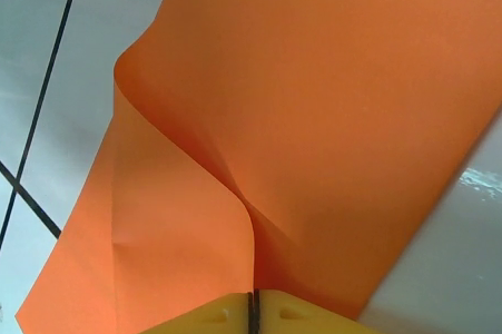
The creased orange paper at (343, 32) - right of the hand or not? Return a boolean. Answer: True
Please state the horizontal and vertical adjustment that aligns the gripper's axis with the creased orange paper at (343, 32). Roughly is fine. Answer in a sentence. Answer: In the gripper frame, pointing the fingers straight at the creased orange paper at (343, 32) calls for a shift of 1 in right and 2 in up.
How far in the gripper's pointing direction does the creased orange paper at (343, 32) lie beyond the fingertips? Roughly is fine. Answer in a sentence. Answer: Ignoring sideways offset, the creased orange paper at (343, 32) is ahead of the fingertips along the approach axis by 1 in.
